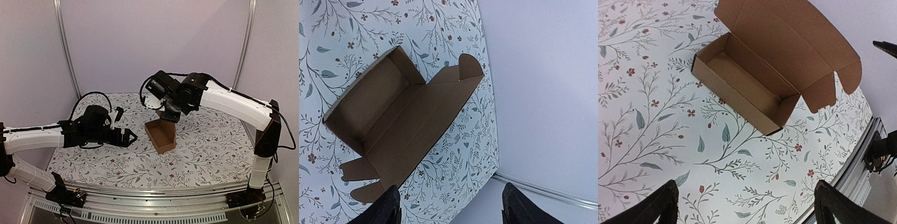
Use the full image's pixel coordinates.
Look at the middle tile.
How much lateral travel brings the tool tip in line with the tray at (369,112) in cm? Return JSON. Count left as positive. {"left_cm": 15.2}
Along the line the hand is pointing, how far ahead of the fingertips does the tray at (369,112) lie in cm? Return JSON. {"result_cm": 19.0}
